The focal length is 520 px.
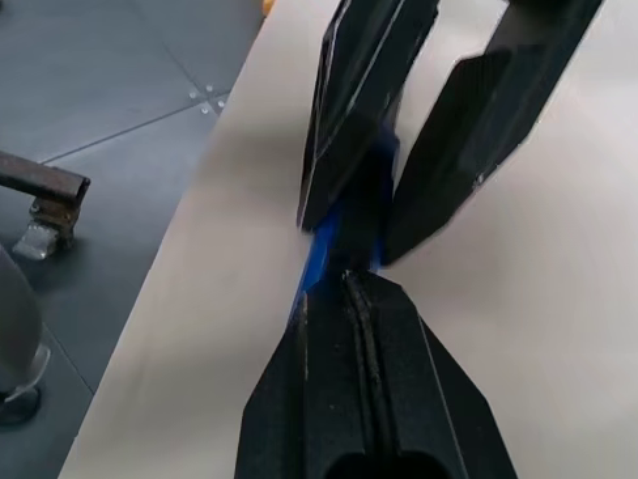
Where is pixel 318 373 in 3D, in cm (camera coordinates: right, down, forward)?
(0.0, 1.7, 6.4)

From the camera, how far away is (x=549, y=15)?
95 millimetres

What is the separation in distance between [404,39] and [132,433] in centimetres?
8.2

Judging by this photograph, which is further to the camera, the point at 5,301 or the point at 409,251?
the point at 5,301

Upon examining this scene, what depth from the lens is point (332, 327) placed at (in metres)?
0.072

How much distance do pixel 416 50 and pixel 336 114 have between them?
0.059 ft

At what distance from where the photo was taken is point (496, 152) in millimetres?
94

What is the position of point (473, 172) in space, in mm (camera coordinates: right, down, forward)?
(28, -12, 94)

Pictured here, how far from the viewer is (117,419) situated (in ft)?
0.287

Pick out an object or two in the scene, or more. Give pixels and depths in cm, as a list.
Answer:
- cutter [332, 237]: 10.3 cm

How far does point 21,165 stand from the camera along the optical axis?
0.707 m

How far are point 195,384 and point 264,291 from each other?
0.075 ft

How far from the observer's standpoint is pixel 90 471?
0.080 meters

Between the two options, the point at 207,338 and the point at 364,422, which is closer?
the point at 364,422

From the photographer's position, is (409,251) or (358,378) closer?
(358,378)

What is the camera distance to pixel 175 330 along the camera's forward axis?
0.099 m

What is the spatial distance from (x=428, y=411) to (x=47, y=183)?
75.7 centimetres

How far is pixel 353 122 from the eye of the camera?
93mm
